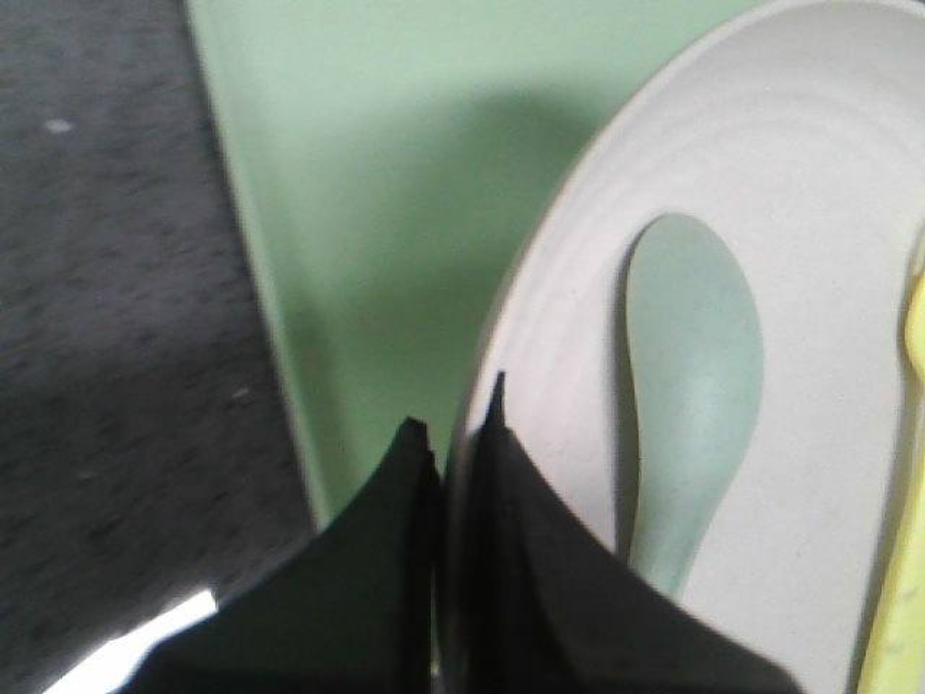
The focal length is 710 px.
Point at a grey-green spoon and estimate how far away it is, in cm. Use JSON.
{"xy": [691, 314], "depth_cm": 16.7}
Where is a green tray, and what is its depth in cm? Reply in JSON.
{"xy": [402, 136], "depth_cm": 24.7}
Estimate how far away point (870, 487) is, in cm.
21.0
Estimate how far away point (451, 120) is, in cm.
25.7
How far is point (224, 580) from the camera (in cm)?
19.6
